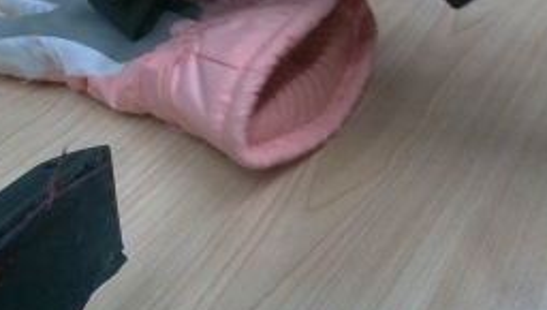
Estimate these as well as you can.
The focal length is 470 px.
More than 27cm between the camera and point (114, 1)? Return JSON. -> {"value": false}
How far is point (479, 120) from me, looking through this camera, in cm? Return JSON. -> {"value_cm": 18.0}
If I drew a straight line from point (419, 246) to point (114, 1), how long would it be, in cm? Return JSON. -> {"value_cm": 14.6}
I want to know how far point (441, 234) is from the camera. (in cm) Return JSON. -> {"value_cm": 14.6}
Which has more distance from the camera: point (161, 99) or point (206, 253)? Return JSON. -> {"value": "point (161, 99)"}
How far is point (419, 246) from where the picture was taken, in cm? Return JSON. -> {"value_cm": 14.4}
